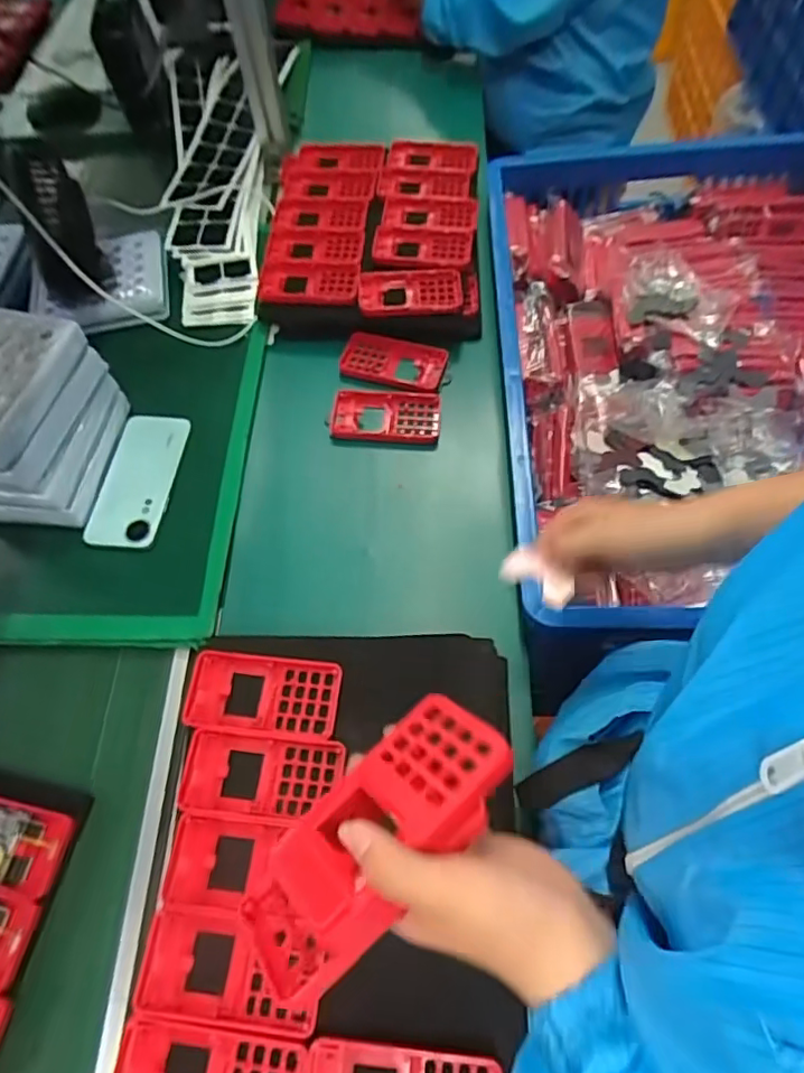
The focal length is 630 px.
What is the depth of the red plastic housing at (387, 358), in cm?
75.6
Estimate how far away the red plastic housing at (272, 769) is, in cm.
49.2
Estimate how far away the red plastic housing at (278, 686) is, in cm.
51.8
